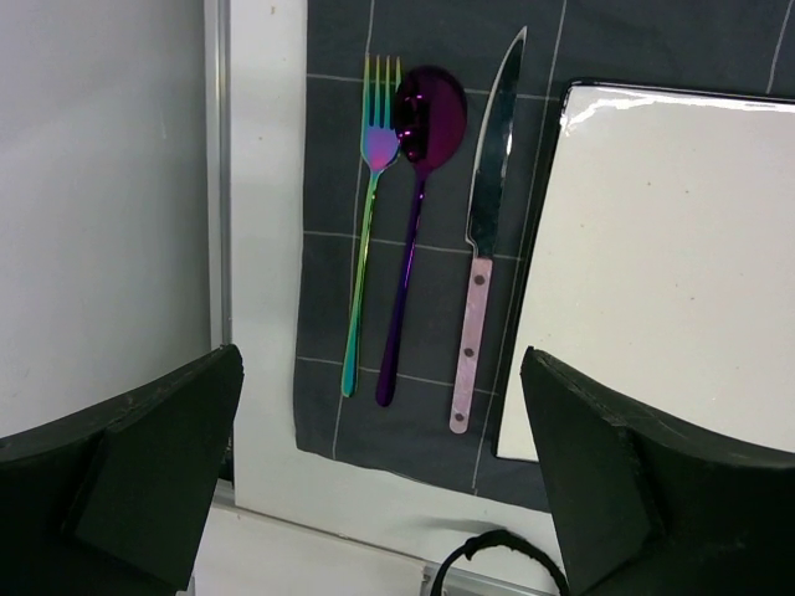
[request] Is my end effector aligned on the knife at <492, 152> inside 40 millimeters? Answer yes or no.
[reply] no
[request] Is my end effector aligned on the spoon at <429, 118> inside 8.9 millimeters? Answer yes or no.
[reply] no
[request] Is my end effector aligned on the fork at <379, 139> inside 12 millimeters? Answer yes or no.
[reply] no
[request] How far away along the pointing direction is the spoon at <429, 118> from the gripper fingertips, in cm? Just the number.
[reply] 14.6
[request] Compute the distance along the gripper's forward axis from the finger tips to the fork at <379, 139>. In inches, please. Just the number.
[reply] 6.5
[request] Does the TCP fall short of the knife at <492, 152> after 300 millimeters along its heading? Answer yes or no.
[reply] no
